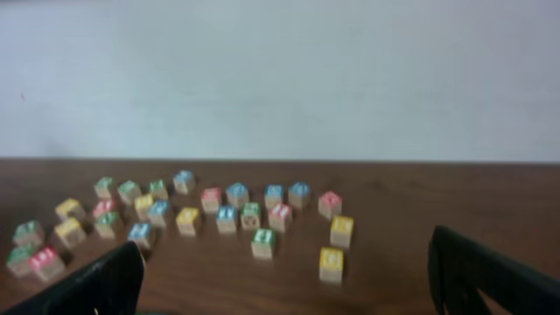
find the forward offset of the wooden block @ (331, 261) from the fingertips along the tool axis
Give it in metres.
about 0.218 m
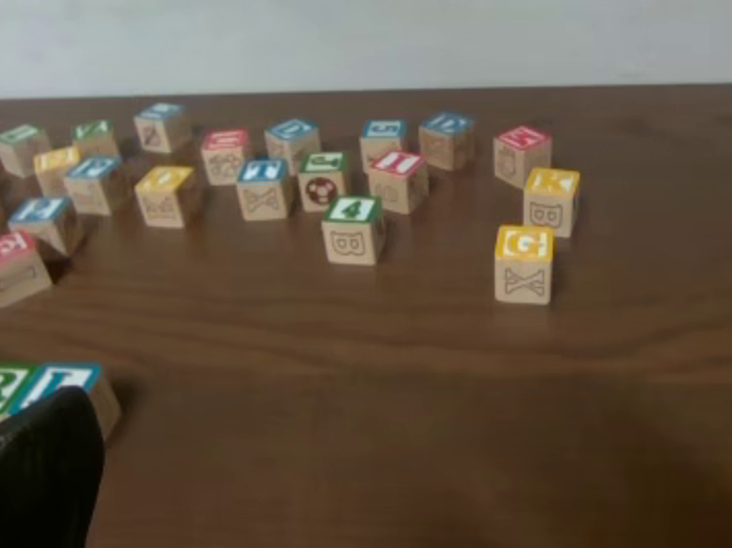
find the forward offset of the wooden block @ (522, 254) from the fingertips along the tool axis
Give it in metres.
about 0.233 m
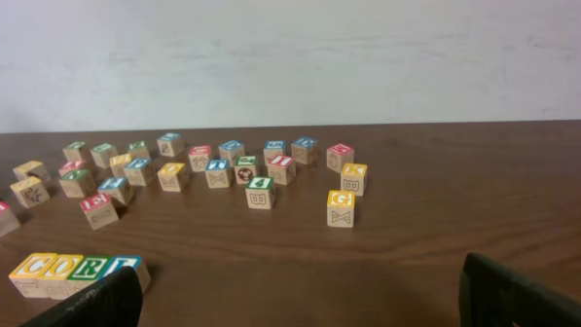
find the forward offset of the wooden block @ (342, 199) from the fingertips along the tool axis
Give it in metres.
about 0.241 m
